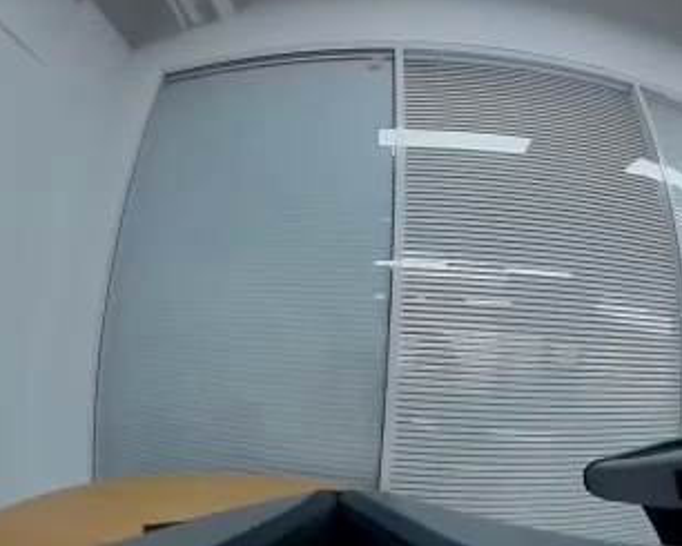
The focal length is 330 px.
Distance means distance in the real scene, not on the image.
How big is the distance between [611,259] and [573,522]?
926 mm

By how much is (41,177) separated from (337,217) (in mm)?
1246

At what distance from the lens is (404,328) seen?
1.04 m

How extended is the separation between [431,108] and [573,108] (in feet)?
2.10

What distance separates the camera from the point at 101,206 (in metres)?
1.33

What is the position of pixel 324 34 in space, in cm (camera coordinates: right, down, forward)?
(-7.6, -115.6, 150.0)

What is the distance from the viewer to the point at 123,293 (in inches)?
47.45

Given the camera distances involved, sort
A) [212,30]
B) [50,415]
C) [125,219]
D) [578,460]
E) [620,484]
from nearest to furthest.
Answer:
[620,484] < [578,460] < [50,415] < [125,219] < [212,30]

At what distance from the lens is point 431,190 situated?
1.18 m

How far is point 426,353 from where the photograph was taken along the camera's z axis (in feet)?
3.32

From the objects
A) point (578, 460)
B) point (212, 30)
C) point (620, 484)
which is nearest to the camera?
point (620, 484)

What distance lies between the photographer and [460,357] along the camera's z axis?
997 mm

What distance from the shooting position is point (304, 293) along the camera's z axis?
1115mm

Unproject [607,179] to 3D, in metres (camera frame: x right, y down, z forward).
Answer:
(1.044, -0.406, 1.143)

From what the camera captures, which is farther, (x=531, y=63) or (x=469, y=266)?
(x=531, y=63)

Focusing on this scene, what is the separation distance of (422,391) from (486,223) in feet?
2.01

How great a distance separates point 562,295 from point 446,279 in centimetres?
40.9

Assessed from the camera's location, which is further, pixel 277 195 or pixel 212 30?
pixel 212 30

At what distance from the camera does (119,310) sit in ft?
3.88

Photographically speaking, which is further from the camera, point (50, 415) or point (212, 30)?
point (212, 30)

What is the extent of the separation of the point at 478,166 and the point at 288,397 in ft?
3.48

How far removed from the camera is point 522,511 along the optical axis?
0.82 metres

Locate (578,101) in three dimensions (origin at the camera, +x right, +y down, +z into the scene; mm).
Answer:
(1028, -790, 1269)
